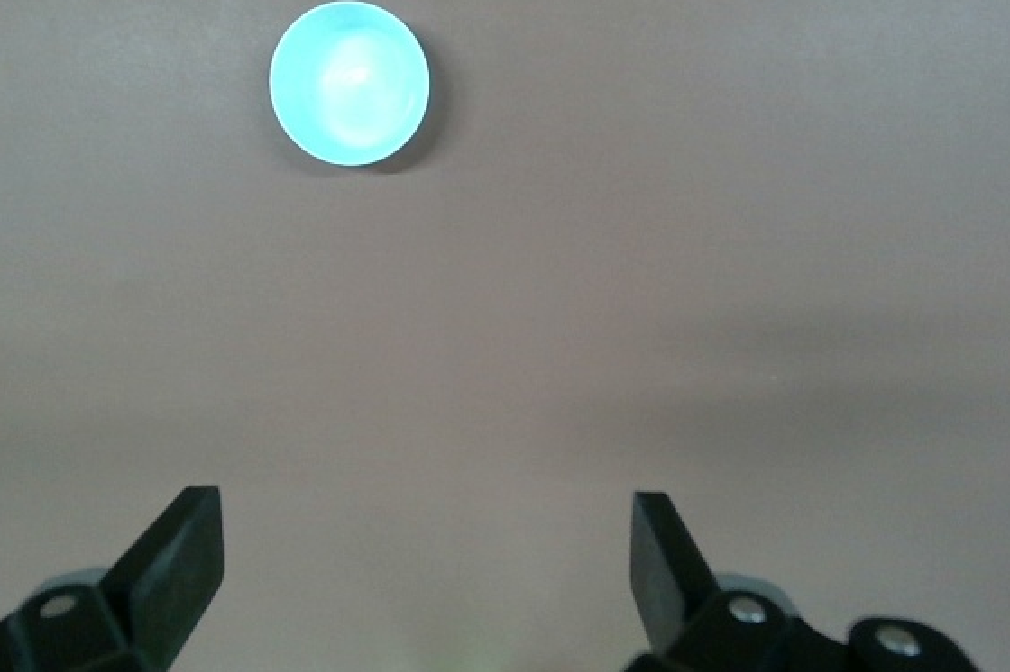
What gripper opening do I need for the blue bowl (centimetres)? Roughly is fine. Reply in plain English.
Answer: The span of the blue bowl from edge to edge is 12 cm.
